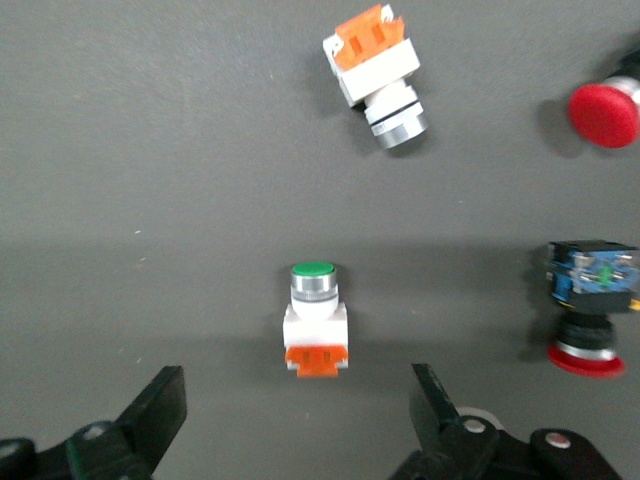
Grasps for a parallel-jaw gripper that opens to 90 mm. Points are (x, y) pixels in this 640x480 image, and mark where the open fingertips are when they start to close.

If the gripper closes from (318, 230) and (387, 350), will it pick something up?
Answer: No

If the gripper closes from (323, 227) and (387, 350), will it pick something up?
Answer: No

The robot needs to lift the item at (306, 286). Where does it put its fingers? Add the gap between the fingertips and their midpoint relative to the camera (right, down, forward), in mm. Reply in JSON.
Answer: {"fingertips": [[269, 312], [363, 311]], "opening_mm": 57, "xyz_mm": [-4, 41, 236]}

